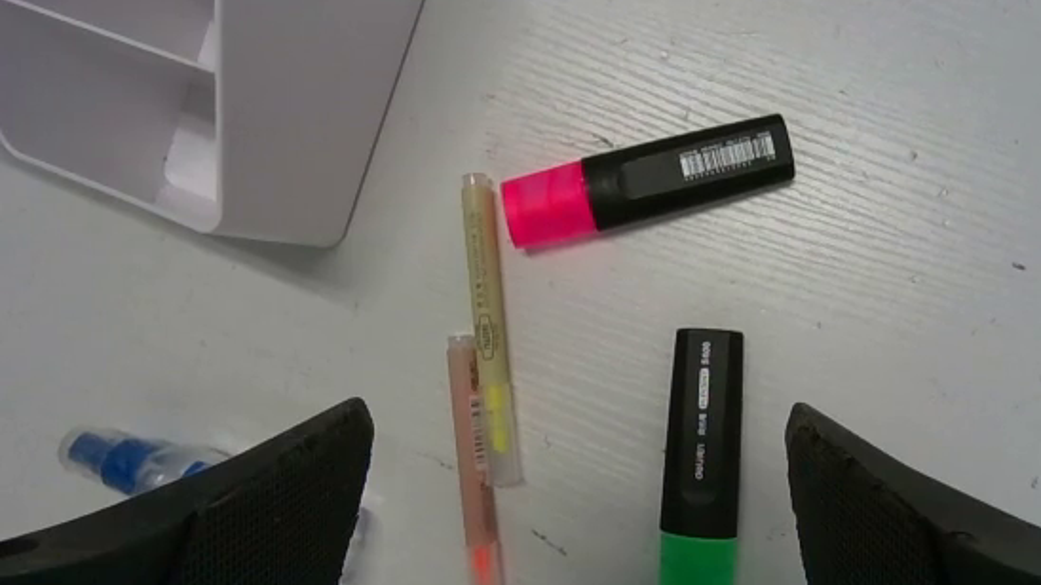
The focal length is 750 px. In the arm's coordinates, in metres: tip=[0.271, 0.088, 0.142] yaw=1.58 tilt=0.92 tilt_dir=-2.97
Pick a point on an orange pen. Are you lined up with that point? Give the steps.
Orange pen: pixel (475, 525)
Where the gripper would land if lowered vertically: (665, 387)
Gap right in the image ~ -0.072 m
Gap up in the image ~ -0.053 m
Image right, in the arm's axes = (cos(yaw), sin(yaw)) = (cos(1.58), sin(1.58)) = (-0.009, 1.000)
Image up, in the arm's axes = (-sin(yaw), cos(yaw)) = (-1.000, -0.009)
Move = gap right * image right + gap up * image up = -0.072 * (-0.009, 1.000) + (-0.053) * (-1.000, -0.009) = (0.054, -0.072) m
Goal = tip + move = (0.271, 0.088) + (0.054, -0.072) = (0.325, 0.016) m
Length of the move = sqrt(0.054**2 + (-0.072)**2) = 0.090 m
Lined up (within 0.02 m)? 0.090 >= 0.02, so no
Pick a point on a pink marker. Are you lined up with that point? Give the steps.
Pink marker: pixel (646, 179)
Where the gripper would land if lowered vertically: (665, 387)
Gap right in the image ~ -0.004 m
Gap up in the image ~ 0.074 m
Image right, in the arm's axes = (cos(yaw), sin(yaw)) = (cos(1.58), sin(1.58)) = (-0.009, 1.000)
Image up, in the arm's axes = (-sin(yaw), cos(yaw)) = (-1.000, -0.009)
Move = gap right * image right + gap up * image up = -0.004 * (-0.009, 1.000) + 0.074 * (-1.000, -0.009) = (-0.074, -0.005) m
Goal = tip + move = (0.271, 0.088) + (-0.074, -0.005) = (0.197, 0.083) m
Length of the move = sqrt((-0.074)**2 + (-0.005)**2) = 0.074 m
Lined up (within 0.02 m)? 0.074 >= 0.02, so no
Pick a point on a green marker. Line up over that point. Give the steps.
Green marker: pixel (700, 473)
Where the gripper would land if lowered vertically: (665, 387)
Gap right in the image ~ 0.014 m
Gap up in the image ~ -0.029 m
Image right, in the arm's axes = (cos(yaw), sin(yaw)) = (cos(1.58), sin(1.58)) = (-0.009, 1.000)
Image up, in the arm's axes = (-sin(yaw), cos(yaw)) = (-1.000, -0.009)
Move = gap right * image right + gap up * image up = 0.014 * (-0.009, 1.000) + (-0.029) * (-1.000, -0.009) = (0.029, 0.014) m
Goal = tip + move = (0.271, 0.088) + (0.029, 0.014) = (0.300, 0.102) m
Length of the move = sqrt(0.029**2 + 0.014**2) = 0.032 m
Lined up before moving (within 0.02 m)? 0.032 >= 0.02, so no
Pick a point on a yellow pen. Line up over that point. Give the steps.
Yellow pen: pixel (487, 325)
Where the gripper would land if lowered vertically: (665, 387)
Gap right in the image ~ -0.067 m
Gap up in the image ~ 0.024 m
Image right, in the arm's axes = (cos(yaw), sin(yaw)) = (cos(1.58), sin(1.58)) = (-0.009, 1.000)
Image up, in the arm's axes = (-sin(yaw), cos(yaw)) = (-1.000, -0.009)
Move = gap right * image right + gap up * image up = -0.067 * (-0.009, 1.000) + 0.024 * (-1.000, -0.009) = (-0.023, -0.067) m
Goal = tip + move = (0.271, 0.088) + (-0.023, -0.067) = (0.248, 0.021) m
Length of the move = sqrt((-0.023)**2 + (-0.067)**2) = 0.071 m
Lined up before moving (within 0.02 m)? 0.071 >= 0.02, so no
